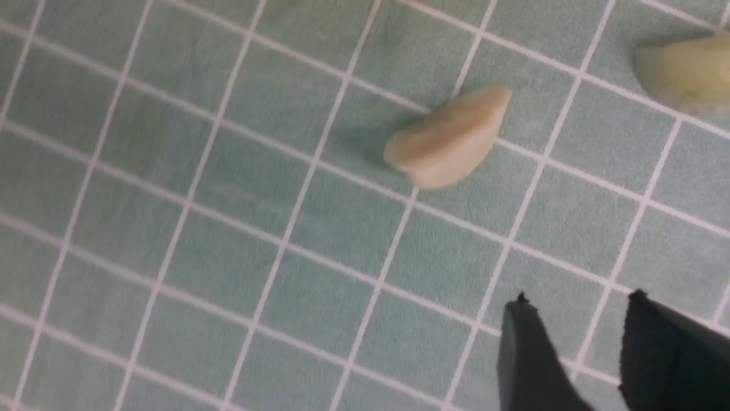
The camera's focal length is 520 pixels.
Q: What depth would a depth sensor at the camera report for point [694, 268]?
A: Approx. 23.1 cm
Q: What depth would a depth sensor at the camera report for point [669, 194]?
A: Approx. 23.1 cm
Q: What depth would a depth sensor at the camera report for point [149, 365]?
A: Approx. 24.8 cm
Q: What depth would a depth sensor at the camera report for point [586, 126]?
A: Approx. 23.2 cm
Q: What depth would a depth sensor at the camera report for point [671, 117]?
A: Approx. 23.0 cm
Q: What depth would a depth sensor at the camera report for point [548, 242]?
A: Approx. 23.5 cm
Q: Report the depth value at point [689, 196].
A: Approx. 23.0 cm
